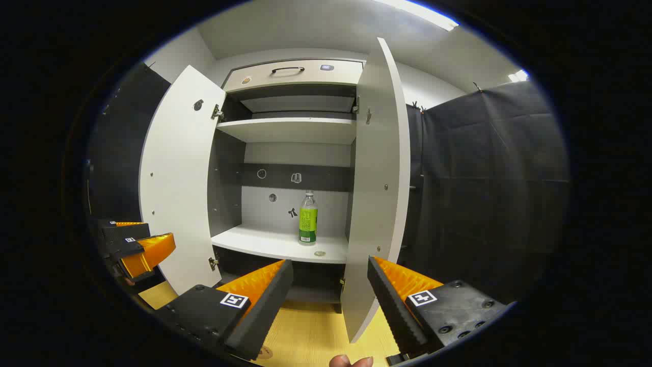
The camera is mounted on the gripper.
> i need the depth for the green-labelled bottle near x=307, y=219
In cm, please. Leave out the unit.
54.3
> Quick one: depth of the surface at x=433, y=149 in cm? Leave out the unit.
96.2
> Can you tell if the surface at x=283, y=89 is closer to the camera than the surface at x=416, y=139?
yes
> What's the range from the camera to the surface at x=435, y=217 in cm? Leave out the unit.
89.0
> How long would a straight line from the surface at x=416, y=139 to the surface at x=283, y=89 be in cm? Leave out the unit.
102.8
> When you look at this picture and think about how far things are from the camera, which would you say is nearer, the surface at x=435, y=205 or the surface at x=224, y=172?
surface at x=224, y=172
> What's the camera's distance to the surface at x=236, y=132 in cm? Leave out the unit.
49.8
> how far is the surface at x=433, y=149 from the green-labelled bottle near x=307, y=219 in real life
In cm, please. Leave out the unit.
101.7
